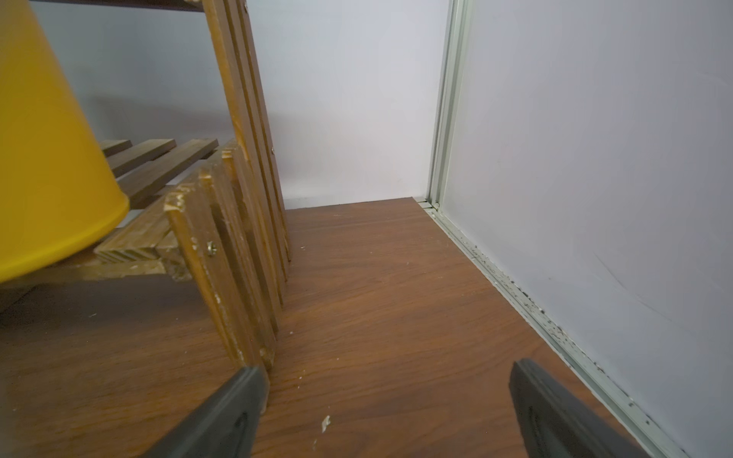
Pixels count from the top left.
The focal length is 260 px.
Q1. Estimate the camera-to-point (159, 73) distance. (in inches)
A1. 14.7

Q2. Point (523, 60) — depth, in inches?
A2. 13.2

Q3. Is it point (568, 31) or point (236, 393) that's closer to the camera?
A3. point (236, 393)

